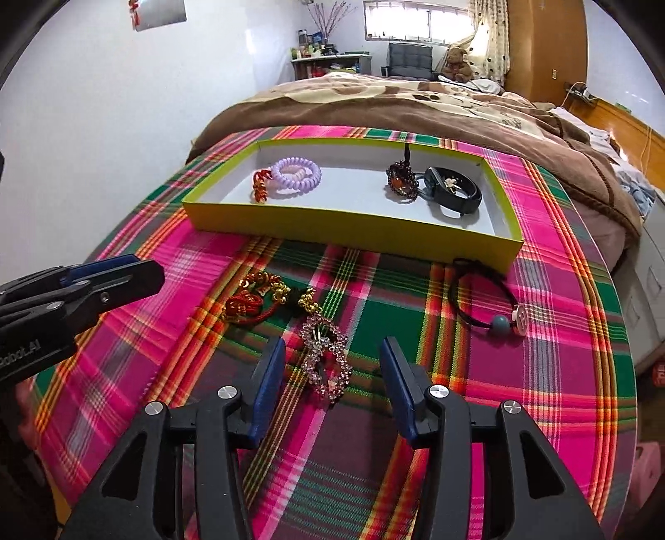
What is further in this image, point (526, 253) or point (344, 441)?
point (526, 253)

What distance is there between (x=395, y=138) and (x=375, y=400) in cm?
36.1

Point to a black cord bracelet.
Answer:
(486,299)

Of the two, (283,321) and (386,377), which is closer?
(386,377)

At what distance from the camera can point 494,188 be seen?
7.65 inches

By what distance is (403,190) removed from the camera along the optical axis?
21.6cm

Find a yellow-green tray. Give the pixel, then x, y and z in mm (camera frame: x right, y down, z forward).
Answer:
[333, 224], at (2, -36, 171)

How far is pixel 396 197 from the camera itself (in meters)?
0.22

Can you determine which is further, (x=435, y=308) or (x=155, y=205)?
(x=155, y=205)

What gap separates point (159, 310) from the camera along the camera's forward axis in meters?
0.16

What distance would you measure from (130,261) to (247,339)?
0.09 meters

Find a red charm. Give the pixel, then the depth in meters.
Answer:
(260, 189), 0.229 meters

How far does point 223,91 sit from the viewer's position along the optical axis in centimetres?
137.9

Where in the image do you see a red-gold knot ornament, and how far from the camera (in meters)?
[254, 299], 0.159 meters

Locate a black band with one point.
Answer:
[455,193]

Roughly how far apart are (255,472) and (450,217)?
228 mm

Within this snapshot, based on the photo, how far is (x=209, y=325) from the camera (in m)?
0.15

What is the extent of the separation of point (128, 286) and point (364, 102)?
2.795 feet

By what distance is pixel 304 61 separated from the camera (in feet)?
6.36

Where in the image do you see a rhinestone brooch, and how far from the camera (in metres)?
[326,362], 0.131 metres

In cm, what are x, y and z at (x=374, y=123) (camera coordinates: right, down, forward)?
(12.5, -44.1, 62.2)

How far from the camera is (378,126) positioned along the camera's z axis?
2.025 feet

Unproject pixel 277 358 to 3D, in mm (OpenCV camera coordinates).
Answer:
(-22, 33, 102)
